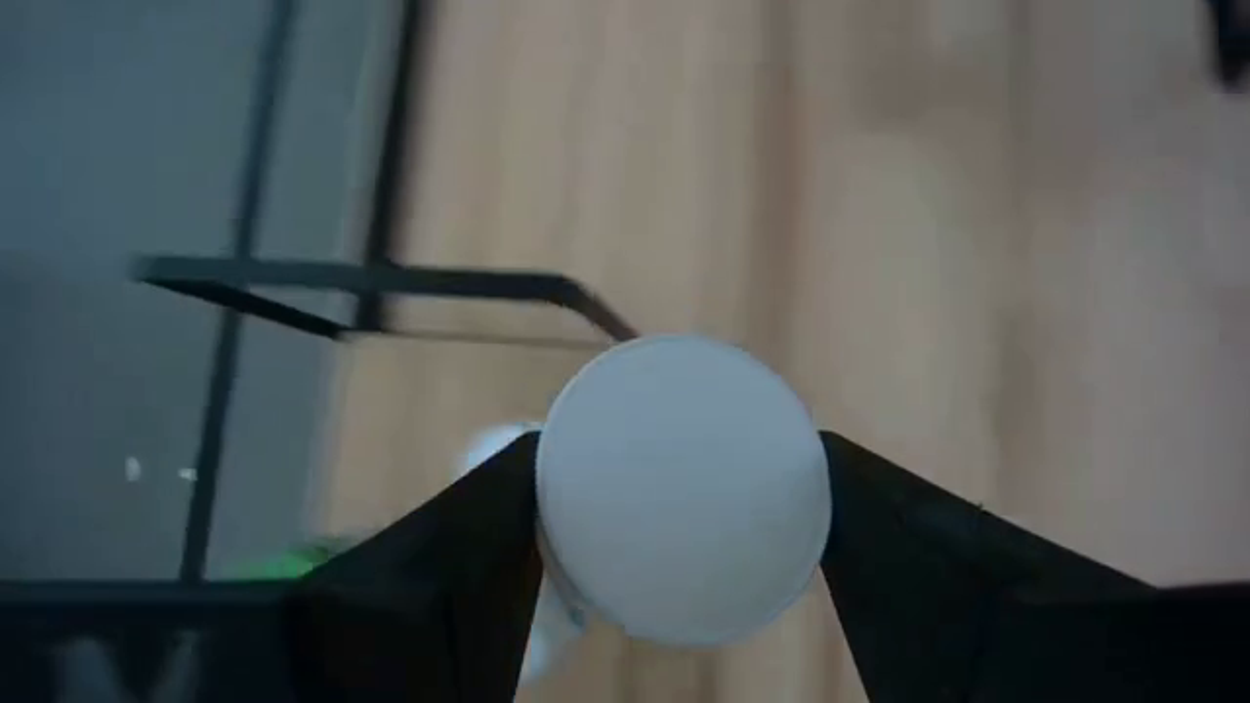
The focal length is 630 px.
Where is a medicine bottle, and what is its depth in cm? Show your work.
Position in the image: (680, 512)
Opposite edges: (684, 336), (684, 645)
Apparent span = 645 - 336 = 309 px
Physical span: about 4.3 cm
Depth = focal length * physical span / apparent span = 630 * 4.3 / 309 = 8.8 cm
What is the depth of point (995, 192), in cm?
35.1
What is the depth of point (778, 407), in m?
0.10
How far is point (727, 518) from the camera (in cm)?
8.8
